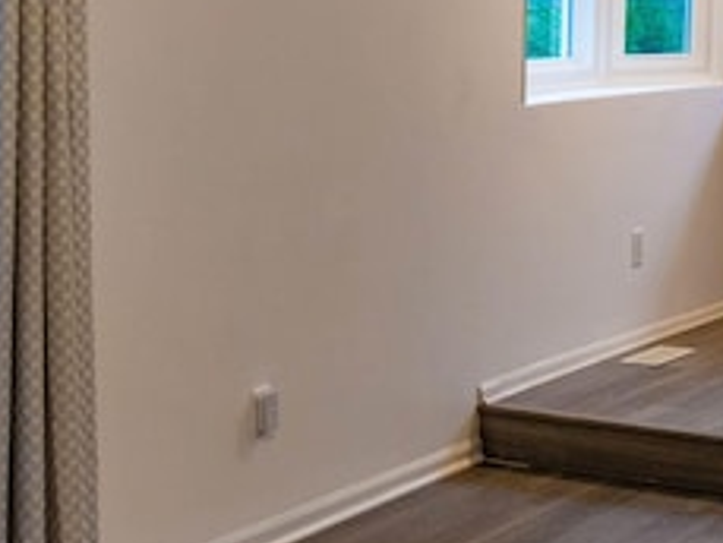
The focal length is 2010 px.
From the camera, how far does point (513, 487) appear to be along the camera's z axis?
5576 mm

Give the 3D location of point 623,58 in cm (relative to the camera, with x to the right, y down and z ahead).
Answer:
(91, -74, 695)

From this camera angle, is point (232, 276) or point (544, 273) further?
point (544, 273)

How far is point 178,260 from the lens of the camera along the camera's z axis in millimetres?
4562

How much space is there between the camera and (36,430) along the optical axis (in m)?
3.97

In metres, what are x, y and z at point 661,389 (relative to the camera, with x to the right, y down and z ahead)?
(0.90, 0.35, 6.02)

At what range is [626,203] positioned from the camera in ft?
21.7

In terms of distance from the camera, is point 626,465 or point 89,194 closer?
point 89,194

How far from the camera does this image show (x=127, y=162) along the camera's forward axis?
4355mm

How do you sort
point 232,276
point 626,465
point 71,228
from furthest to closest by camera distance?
point 626,465 > point 232,276 > point 71,228

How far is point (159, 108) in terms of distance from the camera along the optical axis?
4442 millimetres

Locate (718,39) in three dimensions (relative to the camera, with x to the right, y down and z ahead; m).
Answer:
(1.30, -0.84, 7.25)

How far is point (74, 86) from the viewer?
3.97 meters

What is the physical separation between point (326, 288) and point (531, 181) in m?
1.13

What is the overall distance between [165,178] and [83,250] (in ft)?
1.67

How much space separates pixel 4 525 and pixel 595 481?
2.14 meters

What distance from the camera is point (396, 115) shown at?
5.31 metres

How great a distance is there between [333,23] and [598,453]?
4.85 feet

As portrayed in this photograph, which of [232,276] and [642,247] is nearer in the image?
[232,276]

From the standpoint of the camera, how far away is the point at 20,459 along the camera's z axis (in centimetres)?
396

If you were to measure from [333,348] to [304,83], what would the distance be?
2.30 feet

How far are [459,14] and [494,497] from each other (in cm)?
133

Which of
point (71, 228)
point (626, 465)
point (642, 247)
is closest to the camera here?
point (71, 228)
